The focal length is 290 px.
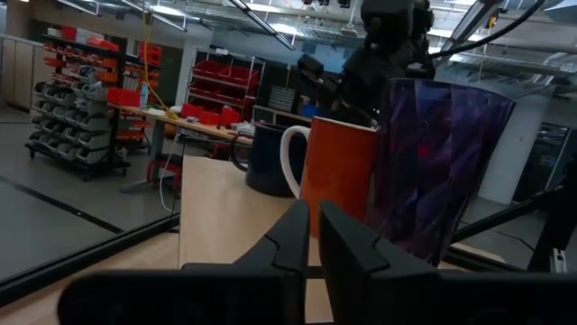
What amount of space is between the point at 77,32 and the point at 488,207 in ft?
20.554

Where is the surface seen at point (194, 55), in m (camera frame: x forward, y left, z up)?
(5.180, 1.715, 1.959)

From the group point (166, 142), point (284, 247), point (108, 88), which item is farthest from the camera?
point (166, 142)

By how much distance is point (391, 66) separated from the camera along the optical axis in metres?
0.358

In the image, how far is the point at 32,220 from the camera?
7.054 feet

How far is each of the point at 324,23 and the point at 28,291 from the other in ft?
16.970

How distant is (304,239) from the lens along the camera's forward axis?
0.242 feet

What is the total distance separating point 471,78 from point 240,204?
5445 millimetres

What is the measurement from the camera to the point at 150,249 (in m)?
0.481

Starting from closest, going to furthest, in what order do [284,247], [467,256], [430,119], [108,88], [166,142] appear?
[284,247] → [430,119] → [467,256] → [108,88] → [166,142]

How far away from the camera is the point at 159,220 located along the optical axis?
0.554 metres

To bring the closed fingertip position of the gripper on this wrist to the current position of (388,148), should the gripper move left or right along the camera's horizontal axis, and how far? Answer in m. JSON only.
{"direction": "right", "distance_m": 0.061}

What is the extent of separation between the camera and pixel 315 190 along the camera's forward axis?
0.283 m

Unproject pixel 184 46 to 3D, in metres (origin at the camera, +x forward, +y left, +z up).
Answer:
(5.218, 1.908, 2.138)

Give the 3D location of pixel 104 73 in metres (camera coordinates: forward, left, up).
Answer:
(3.246, 2.092, 1.032)

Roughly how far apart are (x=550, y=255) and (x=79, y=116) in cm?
409.8

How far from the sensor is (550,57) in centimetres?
383.9

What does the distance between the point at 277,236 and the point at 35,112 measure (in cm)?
470.7

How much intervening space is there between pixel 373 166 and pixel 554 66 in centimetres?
511.2

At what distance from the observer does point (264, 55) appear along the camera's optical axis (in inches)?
208.19

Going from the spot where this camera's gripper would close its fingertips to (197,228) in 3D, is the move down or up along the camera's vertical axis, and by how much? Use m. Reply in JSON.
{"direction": "down", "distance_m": 0.037}

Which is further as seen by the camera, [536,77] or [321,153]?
[536,77]

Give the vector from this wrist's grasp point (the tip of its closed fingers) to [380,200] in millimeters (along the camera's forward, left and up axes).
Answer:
(116, -59, -8)

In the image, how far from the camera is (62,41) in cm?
335.7

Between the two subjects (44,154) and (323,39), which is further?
(323,39)

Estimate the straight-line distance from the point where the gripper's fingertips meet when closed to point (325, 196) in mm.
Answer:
171
